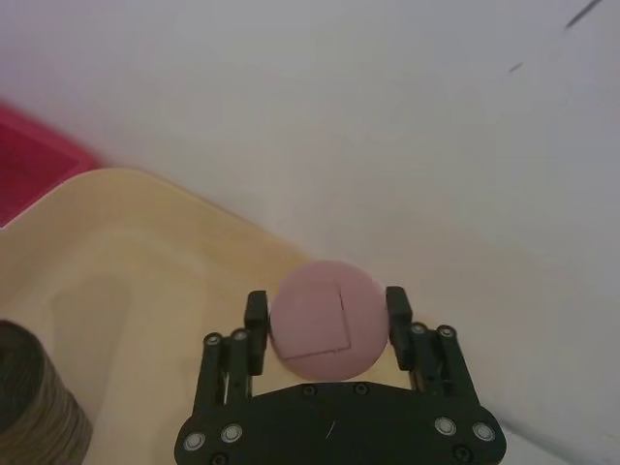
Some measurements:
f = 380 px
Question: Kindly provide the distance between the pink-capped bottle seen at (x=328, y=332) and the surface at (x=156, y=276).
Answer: My estimate is 24.4 cm.

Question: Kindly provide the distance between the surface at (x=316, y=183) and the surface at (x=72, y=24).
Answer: My estimate is 20.4 cm.

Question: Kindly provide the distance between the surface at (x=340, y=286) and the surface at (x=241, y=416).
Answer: My estimate is 6.3 cm.

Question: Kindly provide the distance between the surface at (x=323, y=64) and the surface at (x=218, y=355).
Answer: My estimate is 16.1 cm.

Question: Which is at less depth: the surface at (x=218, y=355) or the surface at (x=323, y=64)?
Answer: The surface at (x=218, y=355) is the nearer one.

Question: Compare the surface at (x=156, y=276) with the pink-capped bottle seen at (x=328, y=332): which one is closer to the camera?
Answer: Closer: the pink-capped bottle seen at (x=328, y=332)

